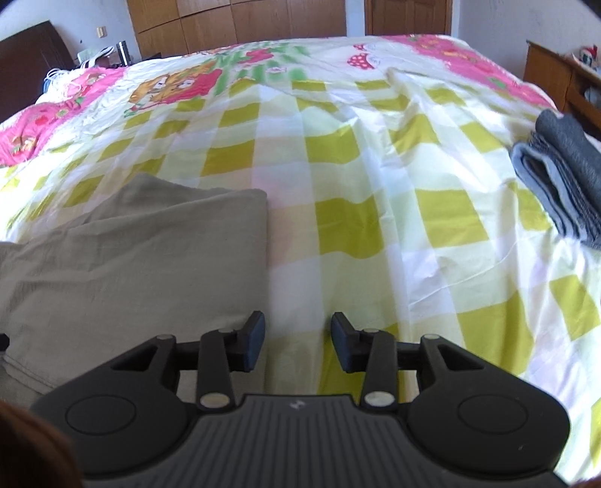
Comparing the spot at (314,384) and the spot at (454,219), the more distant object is the spot at (454,219).
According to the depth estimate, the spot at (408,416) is 4.7 cm from the camera.
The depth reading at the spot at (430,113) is 28.1 cm.
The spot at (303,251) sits 20.1 cm from the camera.
